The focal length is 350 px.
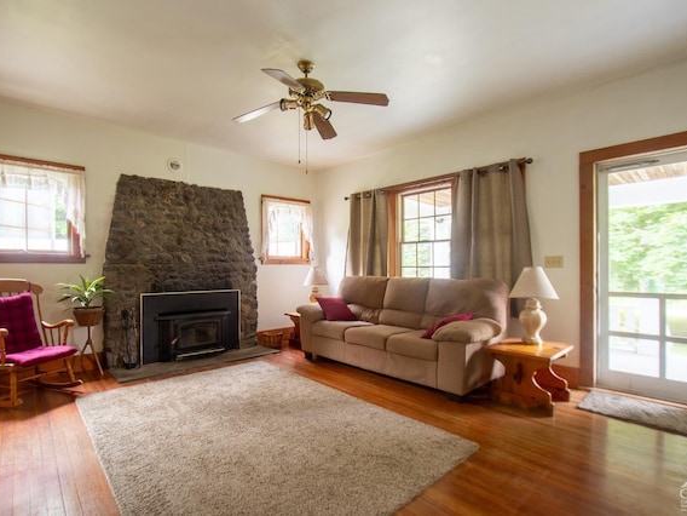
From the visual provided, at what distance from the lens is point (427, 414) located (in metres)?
2.76

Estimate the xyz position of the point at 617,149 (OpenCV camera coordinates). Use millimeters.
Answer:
(2464, -973, 3171)

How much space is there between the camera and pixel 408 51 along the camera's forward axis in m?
2.71

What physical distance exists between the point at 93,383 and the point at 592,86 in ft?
18.5

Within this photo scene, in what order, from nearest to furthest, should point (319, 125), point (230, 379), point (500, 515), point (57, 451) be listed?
point (500, 515), point (57, 451), point (319, 125), point (230, 379)

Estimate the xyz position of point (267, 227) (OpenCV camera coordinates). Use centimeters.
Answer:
(-119, -48, 541)

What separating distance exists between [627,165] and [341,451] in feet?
11.4

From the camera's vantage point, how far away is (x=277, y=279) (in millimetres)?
5567

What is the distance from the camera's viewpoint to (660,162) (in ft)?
10.1

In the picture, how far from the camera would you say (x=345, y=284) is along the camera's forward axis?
4.92 m

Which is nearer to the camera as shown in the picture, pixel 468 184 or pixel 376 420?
pixel 376 420

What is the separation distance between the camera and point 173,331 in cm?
429

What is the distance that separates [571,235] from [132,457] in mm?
4024

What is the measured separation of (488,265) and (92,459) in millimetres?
3808

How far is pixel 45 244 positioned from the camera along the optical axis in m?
3.67

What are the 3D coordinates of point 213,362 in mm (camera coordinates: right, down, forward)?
(-1604, 1290, 4240)

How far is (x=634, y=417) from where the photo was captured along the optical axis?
8.80 feet

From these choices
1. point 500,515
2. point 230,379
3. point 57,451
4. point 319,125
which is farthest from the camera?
point 230,379

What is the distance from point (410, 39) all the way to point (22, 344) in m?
4.33

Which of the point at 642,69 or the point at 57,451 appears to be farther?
the point at 642,69

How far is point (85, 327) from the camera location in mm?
3868

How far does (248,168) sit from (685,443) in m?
5.41
